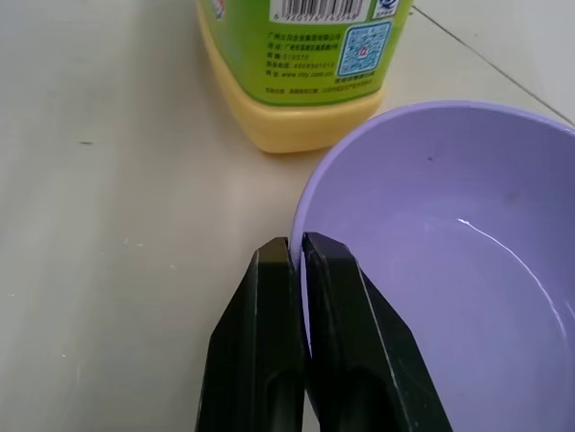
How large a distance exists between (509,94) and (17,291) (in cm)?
26.4

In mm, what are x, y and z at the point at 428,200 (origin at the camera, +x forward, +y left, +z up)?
(138, -51, 6)

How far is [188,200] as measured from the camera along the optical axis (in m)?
0.160

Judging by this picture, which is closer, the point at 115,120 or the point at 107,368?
the point at 107,368

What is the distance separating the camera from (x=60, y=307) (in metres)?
0.133

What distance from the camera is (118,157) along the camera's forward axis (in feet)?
0.553

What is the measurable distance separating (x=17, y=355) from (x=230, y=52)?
12.9cm

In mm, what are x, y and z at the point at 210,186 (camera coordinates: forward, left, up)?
(164, 33, 13)

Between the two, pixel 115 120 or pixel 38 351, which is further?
pixel 115 120

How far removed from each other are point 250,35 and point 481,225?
106 millimetres

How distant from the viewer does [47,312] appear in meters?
0.132

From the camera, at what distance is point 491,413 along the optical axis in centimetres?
11.7

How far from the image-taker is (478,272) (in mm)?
135

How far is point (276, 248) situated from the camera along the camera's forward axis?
0.083 meters

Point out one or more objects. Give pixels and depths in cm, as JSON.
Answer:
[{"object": "bowl", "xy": [458, 275], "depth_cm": 13.4}]

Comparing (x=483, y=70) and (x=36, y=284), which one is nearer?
(x=36, y=284)

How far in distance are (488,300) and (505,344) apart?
0.58 inches

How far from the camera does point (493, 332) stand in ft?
0.415
